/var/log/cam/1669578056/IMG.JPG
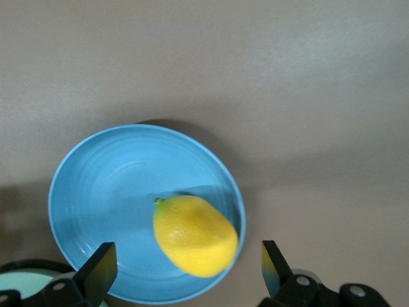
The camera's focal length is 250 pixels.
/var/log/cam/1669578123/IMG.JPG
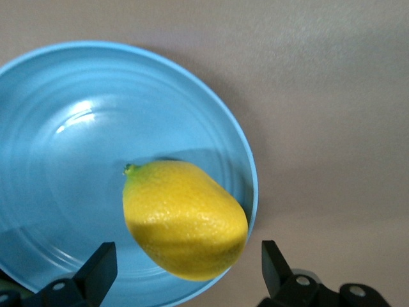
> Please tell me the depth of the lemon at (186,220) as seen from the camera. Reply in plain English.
12.9 cm.
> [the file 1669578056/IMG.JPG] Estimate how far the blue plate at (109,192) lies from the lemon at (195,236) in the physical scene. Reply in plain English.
They're about 11.1 cm apart.
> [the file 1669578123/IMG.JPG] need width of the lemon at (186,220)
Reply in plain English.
Roughly 5.7 cm.
